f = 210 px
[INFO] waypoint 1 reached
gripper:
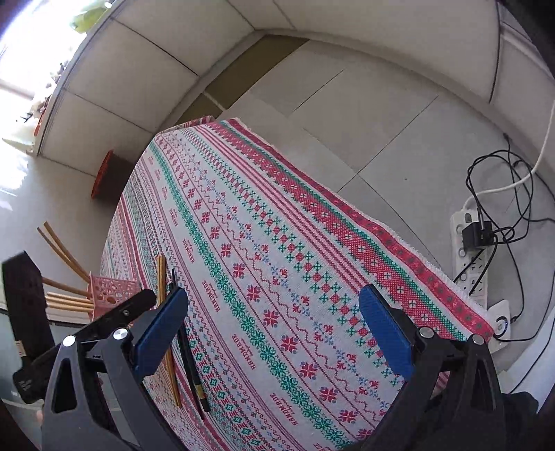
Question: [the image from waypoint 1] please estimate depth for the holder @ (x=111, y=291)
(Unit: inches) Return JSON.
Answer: {"answer_in": 10.3}

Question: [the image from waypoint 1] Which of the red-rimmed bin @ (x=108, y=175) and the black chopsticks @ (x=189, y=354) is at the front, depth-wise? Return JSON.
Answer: {"answer": "black chopsticks"}

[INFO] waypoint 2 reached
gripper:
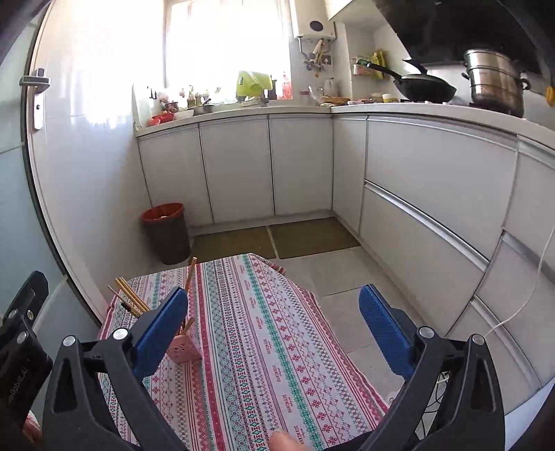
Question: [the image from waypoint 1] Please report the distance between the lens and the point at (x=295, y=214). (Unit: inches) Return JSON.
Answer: {"answer_in": 7.4}

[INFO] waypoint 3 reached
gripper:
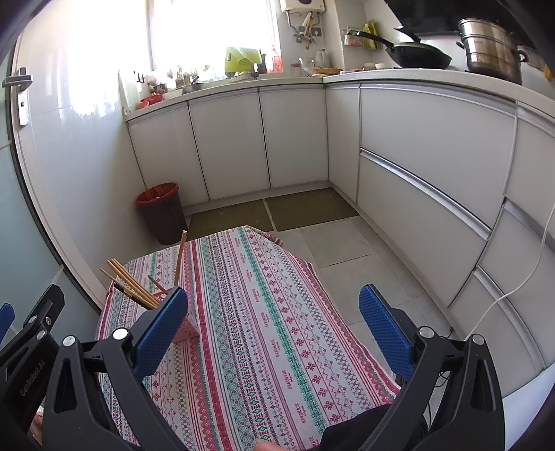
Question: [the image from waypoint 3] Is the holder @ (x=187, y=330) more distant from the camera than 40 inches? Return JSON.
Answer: {"answer": false}

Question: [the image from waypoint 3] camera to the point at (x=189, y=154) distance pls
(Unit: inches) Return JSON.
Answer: {"answer_in": 45.4}

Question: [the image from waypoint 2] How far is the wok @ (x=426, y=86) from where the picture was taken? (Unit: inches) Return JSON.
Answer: {"answer_in": 22.6}

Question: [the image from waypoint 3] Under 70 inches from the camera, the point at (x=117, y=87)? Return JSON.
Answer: {"answer": true}

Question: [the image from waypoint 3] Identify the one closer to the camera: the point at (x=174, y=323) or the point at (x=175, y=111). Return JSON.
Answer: {"answer": "point at (x=174, y=323)"}

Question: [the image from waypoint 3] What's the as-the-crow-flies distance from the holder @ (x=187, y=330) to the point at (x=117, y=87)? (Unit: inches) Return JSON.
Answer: {"answer_in": 51.8}

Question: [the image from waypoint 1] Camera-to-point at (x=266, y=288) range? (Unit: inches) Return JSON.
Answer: {"answer_in": 7.4}

